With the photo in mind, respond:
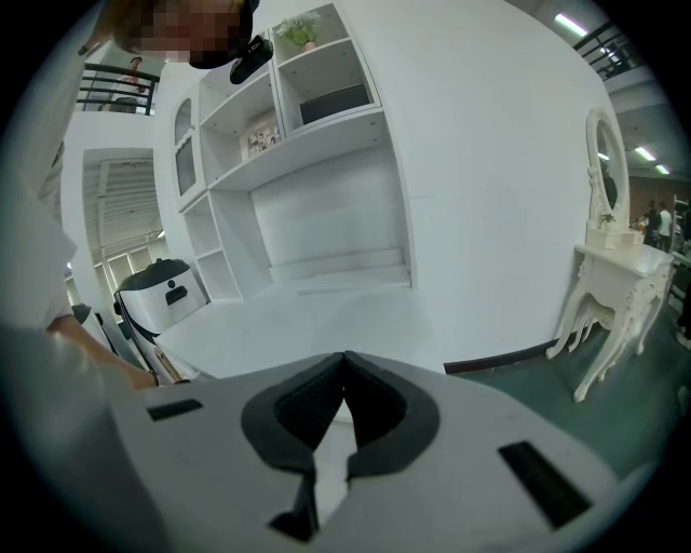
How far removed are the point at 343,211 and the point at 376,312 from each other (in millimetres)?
449

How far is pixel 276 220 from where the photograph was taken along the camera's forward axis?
0.743 metres

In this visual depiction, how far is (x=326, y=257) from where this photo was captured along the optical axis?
29.13 inches

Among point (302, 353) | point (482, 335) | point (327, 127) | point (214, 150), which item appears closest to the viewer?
point (302, 353)

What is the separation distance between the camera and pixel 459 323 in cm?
70.1

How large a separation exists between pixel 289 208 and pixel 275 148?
318 mm

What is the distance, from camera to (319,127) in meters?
0.353

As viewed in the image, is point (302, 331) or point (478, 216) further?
point (478, 216)

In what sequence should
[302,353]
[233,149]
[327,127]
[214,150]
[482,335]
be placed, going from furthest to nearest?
[482,335] > [233,149] > [214,150] > [327,127] > [302,353]

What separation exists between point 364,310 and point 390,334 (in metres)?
0.114

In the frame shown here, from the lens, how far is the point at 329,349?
0.311 metres

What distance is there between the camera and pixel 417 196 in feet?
1.846

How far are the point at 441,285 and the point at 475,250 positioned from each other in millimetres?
212

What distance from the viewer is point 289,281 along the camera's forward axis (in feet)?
2.617

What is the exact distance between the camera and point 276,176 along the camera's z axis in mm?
643

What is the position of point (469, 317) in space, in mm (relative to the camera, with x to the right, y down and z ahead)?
(614, 207, 675)

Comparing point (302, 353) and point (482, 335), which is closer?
point (302, 353)

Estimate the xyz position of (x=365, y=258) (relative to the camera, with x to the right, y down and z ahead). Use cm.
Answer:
(9.2, -7.0, 69.3)

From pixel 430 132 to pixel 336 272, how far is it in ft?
2.297

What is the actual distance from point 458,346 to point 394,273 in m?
0.616

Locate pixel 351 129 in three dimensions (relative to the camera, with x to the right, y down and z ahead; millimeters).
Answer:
(21, -426, 383)

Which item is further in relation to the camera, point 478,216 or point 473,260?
point 473,260

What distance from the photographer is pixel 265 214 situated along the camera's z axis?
74.6cm
